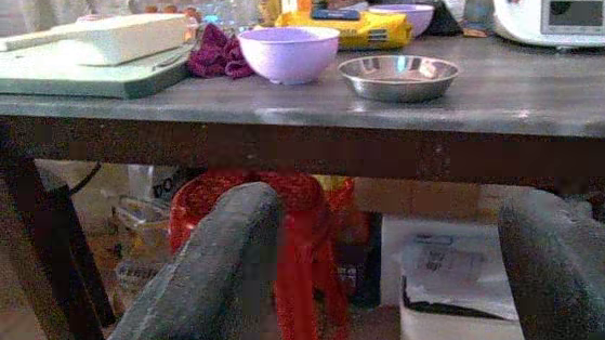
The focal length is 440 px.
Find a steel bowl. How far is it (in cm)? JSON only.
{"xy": [395, 72], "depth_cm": 60.1}
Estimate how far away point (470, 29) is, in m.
0.987
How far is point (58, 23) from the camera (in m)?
1.173
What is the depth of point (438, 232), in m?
1.066
